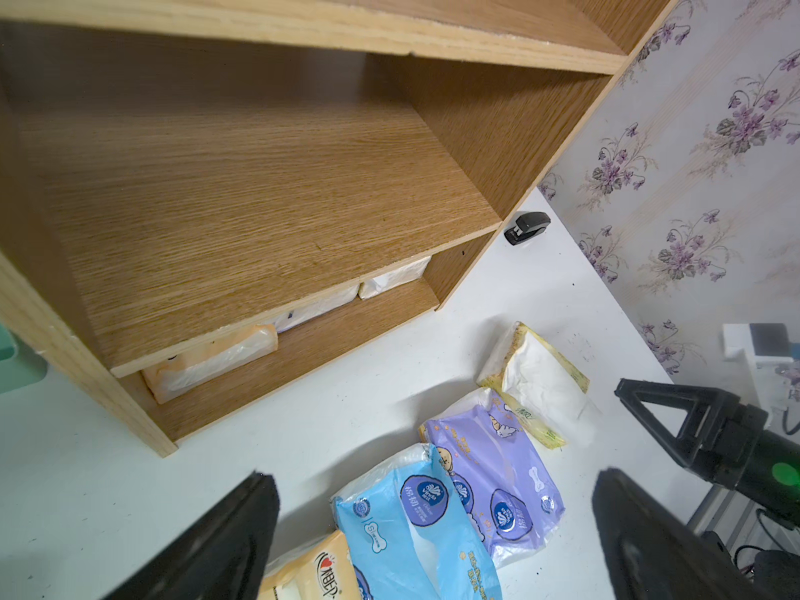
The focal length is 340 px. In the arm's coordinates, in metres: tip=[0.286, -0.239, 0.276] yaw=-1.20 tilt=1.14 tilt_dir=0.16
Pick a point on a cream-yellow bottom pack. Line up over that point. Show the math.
Cream-yellow bottom pack: at (312, 573)
Where the gripper would land: (314, 532)
Gap right in the image ≈ -0.003 m
Gap up in the image ≈ -0.025 m
Image right, in the arm's axes = (cos(yaw), sin(yaw)) = (cos(-1.20), sin(-1.20)) = (0.362, -0.932)
Image up, in the arm's axes = (-sin(yaw), cos(yaw)) = (0.932, 0.362)
Move = gap right × image right + gap up × image up = -0.003 × (0.362, -0.932) + (-0.025) × (0.932, 0.362) = (-0.024, -0.006) m
New position = tip + move = (0.286, -0.239) + (-0.024, -0.006) = (0.262, -0.245) m
Length of the move = √((-0.024)² + (-0.006)²) = 0.025 m
Lined up already (within 0.02 m)? 0.025 ≥ 0.02, so no
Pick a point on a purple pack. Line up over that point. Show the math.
Purple pack: at (505, 488)
Where the gripper would land: (314, 532)
Gap right in the image ≈ 0.165 m
Gap up in the image ≈ 0.033 m
Image right, in the arm's axes = (cos(yaw), sin(yaw)) = (cos(-1.20), sin(-1.20)) = (0.362, -0.932)
Image up, in the arm's axes = (-sin(yaw), cos(yaw)) = (0.932, 0.362)
Move = gap right × image right + gap up × image up = 0.165 × (0.362, -0.932) + 0.033 × (0.932, 0.362) = (0.090, -0.142) m
New position = tip + move = (0.286, -0.239) + (0.090, -0.142) = (0.376, -0.381) m
Length of the move = √(0.090² + (-0.142)²) = 0.168 m
Lined up already (within 0.02 m)? 0.168 ≥ 0.02, so no
